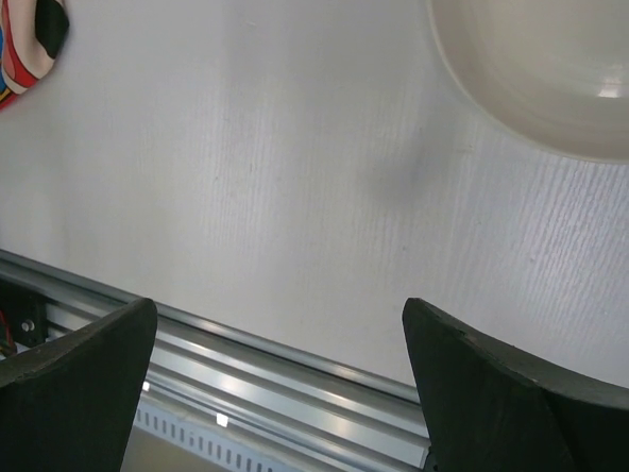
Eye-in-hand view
How far forward along the gripper's pointing direction does the fabric near (6, 30) sit relative to the gripper's fingertips? Reply in plain English.
276 millimetres in the pointing direction.
Give the straight-line distance between the plate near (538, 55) and the tool tip. Reply in plain English.
Roughly 198 millimetres.
How far left/right must the TCP travel to sit in line with the fabric near (6, 30)? Reply in plain English.
Around 229 millimetres left.
